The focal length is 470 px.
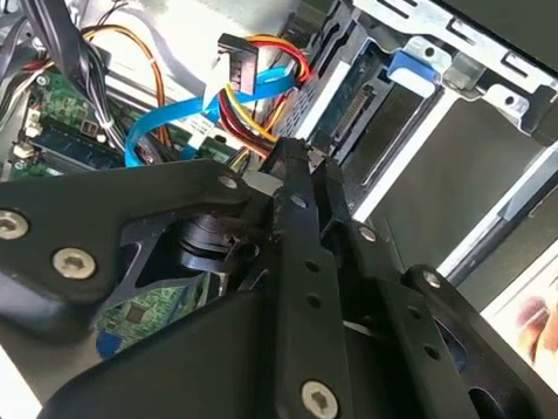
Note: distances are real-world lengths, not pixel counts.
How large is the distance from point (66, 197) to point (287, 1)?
25.5cm

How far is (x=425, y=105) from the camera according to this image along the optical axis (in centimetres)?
17.4

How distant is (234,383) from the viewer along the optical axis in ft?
0.223

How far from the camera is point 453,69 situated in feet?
0.554

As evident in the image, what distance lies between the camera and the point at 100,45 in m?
0.302

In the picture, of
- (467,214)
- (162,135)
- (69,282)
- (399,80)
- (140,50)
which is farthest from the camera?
(140,50)

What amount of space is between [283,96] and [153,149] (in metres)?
0.084

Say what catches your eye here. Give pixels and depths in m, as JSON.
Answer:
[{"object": "dark plug", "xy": [235, 60], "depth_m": 0.174}]

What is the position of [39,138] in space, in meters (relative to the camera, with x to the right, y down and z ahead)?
(-0.161, -0.048, 0.306)

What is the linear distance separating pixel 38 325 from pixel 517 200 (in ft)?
0.556

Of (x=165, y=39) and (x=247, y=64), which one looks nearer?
(x=247, y=64)

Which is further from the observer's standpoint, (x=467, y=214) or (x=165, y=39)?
(x=165, y=39)

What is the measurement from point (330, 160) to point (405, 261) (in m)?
0.133

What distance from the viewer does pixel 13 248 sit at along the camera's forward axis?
66 mm

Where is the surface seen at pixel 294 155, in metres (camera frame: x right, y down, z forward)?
(0.005, -0.017, 0.143)

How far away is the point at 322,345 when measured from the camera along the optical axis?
0.073 meters

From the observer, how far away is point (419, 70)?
158 mm

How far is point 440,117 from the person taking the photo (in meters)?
0.174
